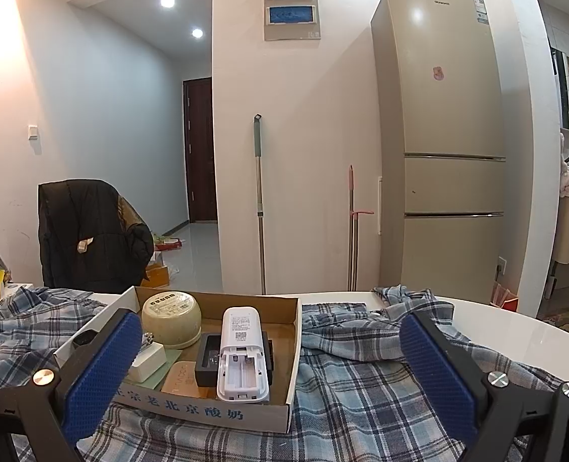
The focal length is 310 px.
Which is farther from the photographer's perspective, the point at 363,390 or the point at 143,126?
the point at 143,126

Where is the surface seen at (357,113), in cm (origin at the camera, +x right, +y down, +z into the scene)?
(40.9, -64.2, 158.1)

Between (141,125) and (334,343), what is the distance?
3.394 metres

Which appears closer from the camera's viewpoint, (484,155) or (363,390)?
(363,390)

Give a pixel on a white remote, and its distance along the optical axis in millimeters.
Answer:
(243,351), 255 millimeters

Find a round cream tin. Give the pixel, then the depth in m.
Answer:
[171, 317], 0.316 m

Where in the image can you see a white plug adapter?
[143,362]

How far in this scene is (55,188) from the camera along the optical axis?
1.233 m

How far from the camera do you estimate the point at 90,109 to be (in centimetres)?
209.6

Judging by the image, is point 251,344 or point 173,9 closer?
point 251,344

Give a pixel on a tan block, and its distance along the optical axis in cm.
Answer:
[179, 379], 25.4 cm

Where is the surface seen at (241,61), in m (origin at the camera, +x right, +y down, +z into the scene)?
(-0.237, -0.967, 1.560)

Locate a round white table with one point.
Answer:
(546, 354)

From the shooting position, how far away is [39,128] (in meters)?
1.535

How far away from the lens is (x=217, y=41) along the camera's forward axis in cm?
153.7

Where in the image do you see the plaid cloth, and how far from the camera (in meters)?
[320, 455], 0.189 meters

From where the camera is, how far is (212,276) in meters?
2.482

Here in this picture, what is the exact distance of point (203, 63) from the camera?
394.1cm

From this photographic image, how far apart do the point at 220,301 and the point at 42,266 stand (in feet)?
4.837

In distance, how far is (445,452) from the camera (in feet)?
0.573

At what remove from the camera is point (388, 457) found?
0.183 m

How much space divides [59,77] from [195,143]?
104.41 inches

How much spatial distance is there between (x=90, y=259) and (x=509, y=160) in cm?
224.9
